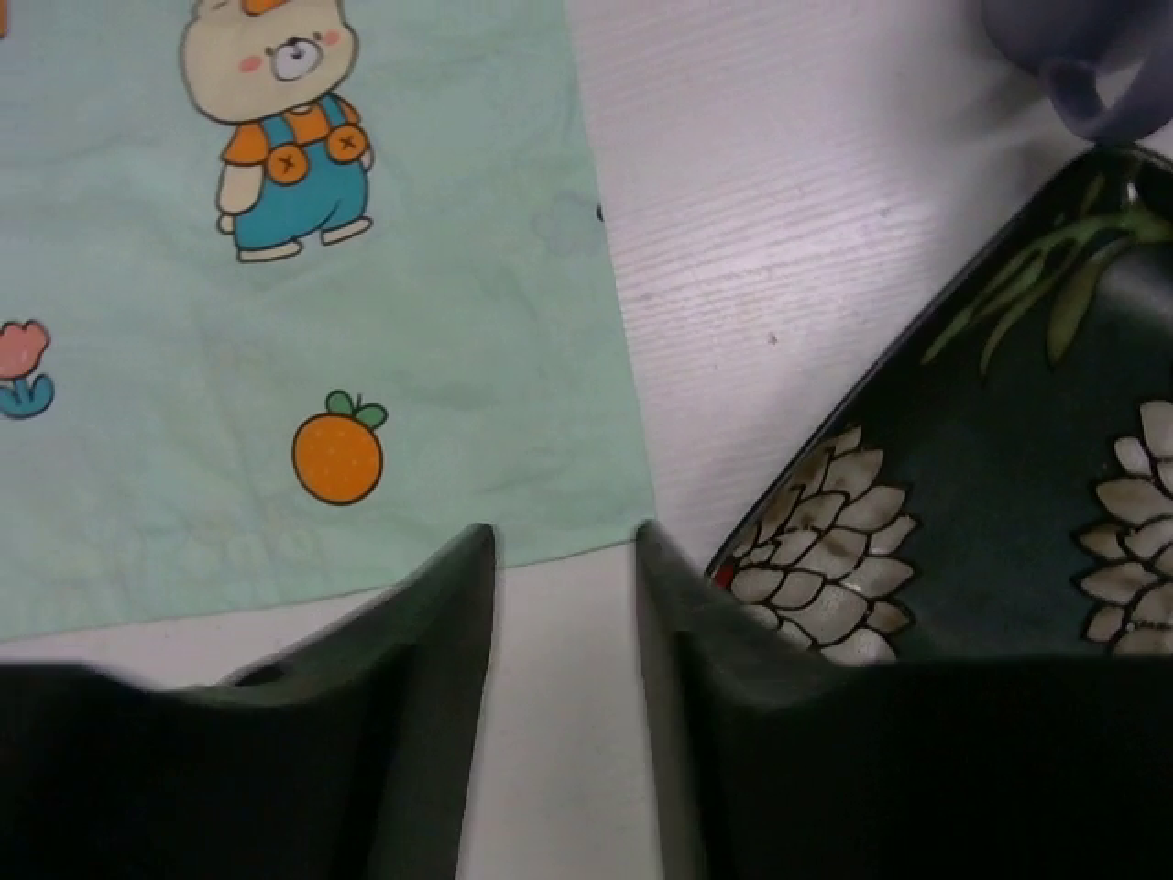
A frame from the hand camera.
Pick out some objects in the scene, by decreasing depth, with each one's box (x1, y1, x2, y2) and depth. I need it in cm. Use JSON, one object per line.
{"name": "light green cloth", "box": [0, 0, 652, 638], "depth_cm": 27.3}
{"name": "black floral tray", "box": [707, 148, 1173, 664], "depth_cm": 22.2}

